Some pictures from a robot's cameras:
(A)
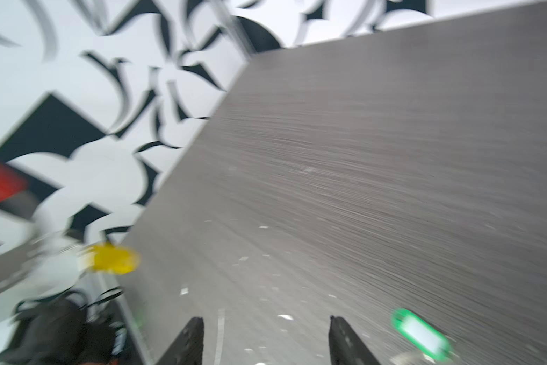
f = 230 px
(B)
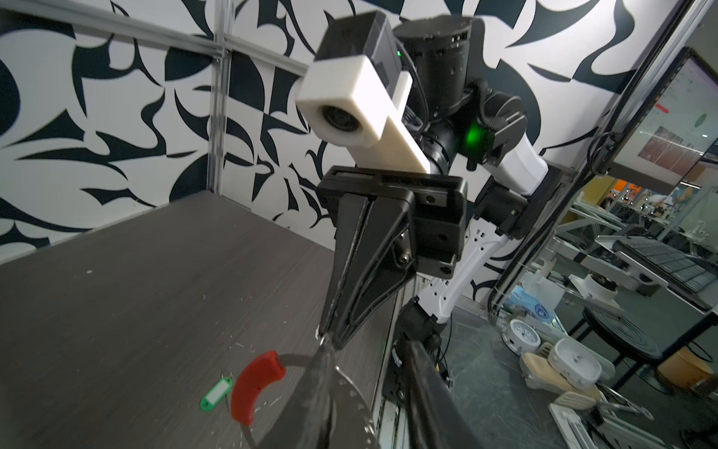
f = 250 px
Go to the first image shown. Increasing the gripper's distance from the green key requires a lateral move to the left.
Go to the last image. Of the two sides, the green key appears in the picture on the left.
